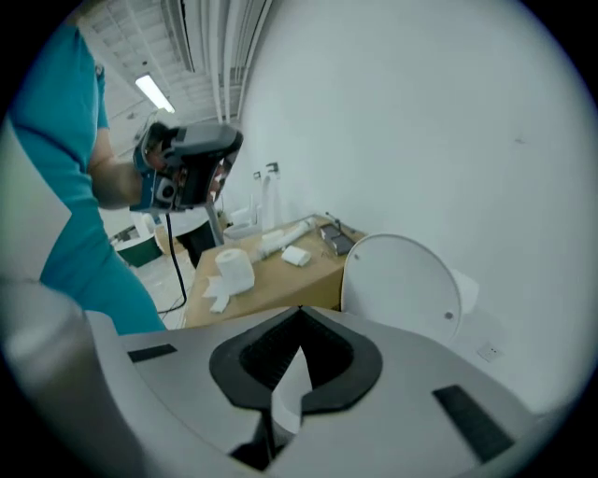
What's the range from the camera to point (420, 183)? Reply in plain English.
Looks like 35.0 cm.
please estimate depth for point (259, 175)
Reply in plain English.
The camera is 240.8 cm from point (259, 175).
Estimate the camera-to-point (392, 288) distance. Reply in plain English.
It's roughly 31.2 cm from the lens.
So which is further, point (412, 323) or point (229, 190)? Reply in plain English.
Point (229, 190), by depth.
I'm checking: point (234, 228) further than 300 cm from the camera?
no
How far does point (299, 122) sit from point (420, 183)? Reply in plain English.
That's roughly 86.7 cm.
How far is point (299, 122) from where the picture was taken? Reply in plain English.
Close to 81.2 cm.
